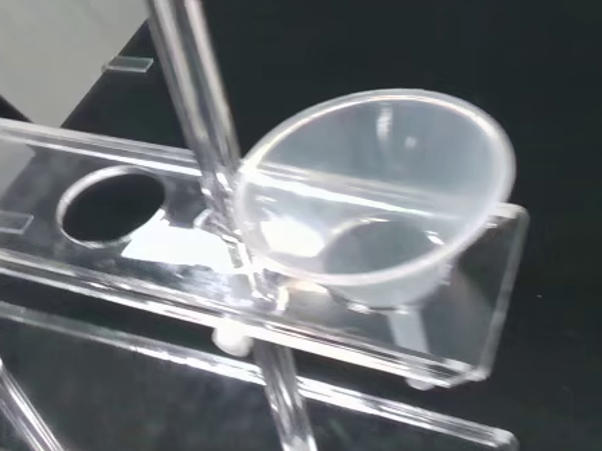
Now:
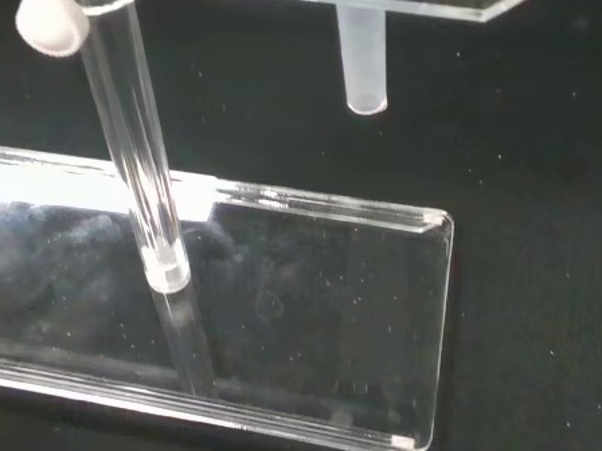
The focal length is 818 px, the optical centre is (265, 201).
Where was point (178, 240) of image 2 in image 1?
[310, 438]
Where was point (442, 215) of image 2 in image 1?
[510, 436]
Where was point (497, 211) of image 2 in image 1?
[556, 434]
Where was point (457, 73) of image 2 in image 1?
[539, 313]
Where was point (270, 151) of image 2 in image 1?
hidden
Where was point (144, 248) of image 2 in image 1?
[285, 445]
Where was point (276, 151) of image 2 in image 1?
hidden
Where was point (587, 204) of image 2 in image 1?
out of view
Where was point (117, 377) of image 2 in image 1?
out of view
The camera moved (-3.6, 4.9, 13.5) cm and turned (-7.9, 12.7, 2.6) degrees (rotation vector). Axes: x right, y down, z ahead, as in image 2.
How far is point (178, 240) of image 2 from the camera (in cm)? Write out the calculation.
Same point in image 1: (310, 438)
Lens distortion: small
Without the rotation = (310, 438) rotated by (7.9, -12.7, -2.6) degrees = (137, 323)
Parallax in y = 323 - 240 = 83 px
Pixels from centre = 323 - 201 = 122 px
Depth = (focal length · move down - pixels from centre · move ahead) / parallax = (818 · 4.9 - 122 · 13.5) / 83 = (4008.2 - 1647) / 83 = 2361.2 / 83 = 28.4 cm
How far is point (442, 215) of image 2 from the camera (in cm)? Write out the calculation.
Same point in image 1: (510, 436)
Lens distortion: small
Without the rotation = (510, 436) rotated by (7.9, -12.7, -2.6) degrees = (325, 304)
Parallax in x = 325 - 442 = -117 px
Pixels from centre = 325 - 265 = 60 px
Depth = (focal length · move right - pixels from centre · move ahead) / parallax = (818 · (-3.6) - 60 · 13.5) / (-117) = (-2944.8 - 810) / (-117) = -3754.8 / (-117) = 32.1 cm
